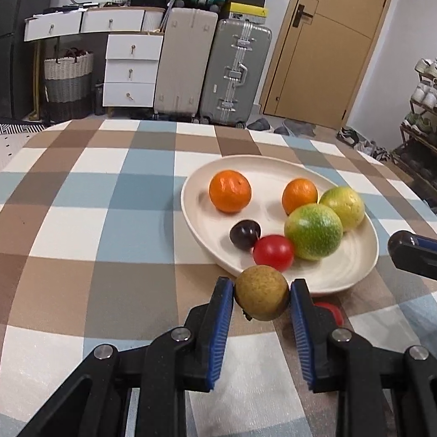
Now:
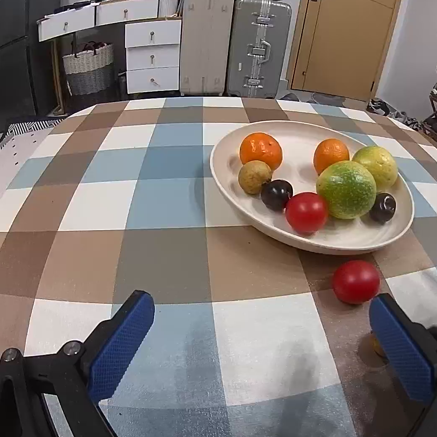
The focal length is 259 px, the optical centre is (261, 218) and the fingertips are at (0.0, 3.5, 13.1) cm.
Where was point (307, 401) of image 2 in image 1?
[275, 434]
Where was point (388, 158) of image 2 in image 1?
[356, 199]
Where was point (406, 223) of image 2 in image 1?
[370, 263]
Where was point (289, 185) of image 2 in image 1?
[257, 225]
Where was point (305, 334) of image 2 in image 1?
[270, 371]
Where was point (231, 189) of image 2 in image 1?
[199, 226]
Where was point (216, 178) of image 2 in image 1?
[185, 213]
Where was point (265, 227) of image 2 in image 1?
[230, 267]
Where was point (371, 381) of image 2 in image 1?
[334, 414]
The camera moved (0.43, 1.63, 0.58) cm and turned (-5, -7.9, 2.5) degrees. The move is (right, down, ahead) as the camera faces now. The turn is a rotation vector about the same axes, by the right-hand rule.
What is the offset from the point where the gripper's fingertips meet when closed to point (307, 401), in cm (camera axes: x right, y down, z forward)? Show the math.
Match in image 1: (275, 434)
Lens distortion: too large to triangulate
Estimated depth ≈ 13.5 cm
Right of the camera ≈ 3.0 cm
Down from the camera ≈ 11.8 cm
Offset = (right, down, depth) - fingertips = (3.0, 11.8, 13.5) - (0.0, 3.5, 13.1) = (3.0, 8.3, 0.4) cm
Is that point where the fingertips would close? no
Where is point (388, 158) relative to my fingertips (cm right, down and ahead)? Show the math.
Match in image 1: (356, 199)
Lens distortion: too large to triangulate
Estimated depth ≈ 26.9 cm
Right of the camera ≈ 14.7 cm
Down from the camera ≈ -7.0 cm
Offset = (right, down, depth) - fingertips = (14.7, -7.0, 26.9) - (0.0, 3.5, 13.1) = (14.7, -10.5, 13.8) cm
Is that point where the fingertips would close? no
